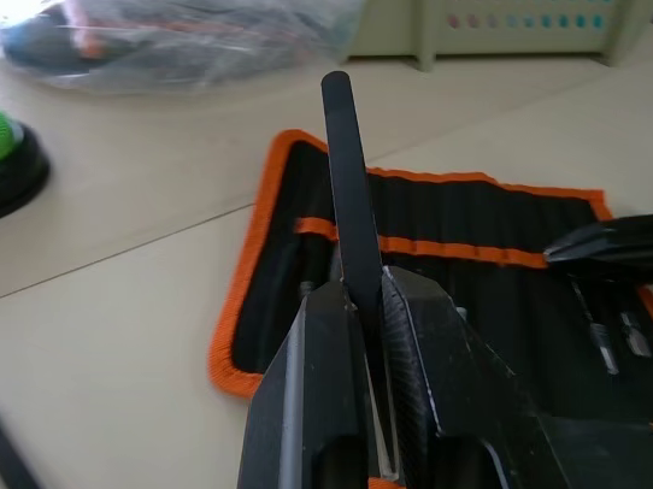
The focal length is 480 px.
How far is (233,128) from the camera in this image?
32.2cm

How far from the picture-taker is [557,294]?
0.232 metres

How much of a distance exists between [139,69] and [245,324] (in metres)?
0.212

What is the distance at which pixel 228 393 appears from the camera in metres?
0.178

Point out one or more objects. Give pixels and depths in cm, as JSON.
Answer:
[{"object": "slim black pointed metal tweezer", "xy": [351, 184], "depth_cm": 11.0}]

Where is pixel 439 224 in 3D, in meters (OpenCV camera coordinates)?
(0.060, -0.011, 0.256)

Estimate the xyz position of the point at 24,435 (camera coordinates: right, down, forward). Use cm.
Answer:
(-10.4, 6.6, 16.0)

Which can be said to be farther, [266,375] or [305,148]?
[305,148]

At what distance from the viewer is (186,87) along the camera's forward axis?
0.331 meters

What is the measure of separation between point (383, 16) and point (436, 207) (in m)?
0.191

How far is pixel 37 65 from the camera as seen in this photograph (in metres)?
0.310

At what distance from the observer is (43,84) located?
33.2 centimetres

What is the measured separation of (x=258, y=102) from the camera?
35.0 centimetres

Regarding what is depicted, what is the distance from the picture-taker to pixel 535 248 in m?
0.252

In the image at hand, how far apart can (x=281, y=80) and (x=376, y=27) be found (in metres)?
0.088

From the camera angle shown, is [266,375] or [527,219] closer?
[266,375]

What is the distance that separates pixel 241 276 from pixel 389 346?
5.68 inches

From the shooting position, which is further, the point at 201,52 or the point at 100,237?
the point at 201,52
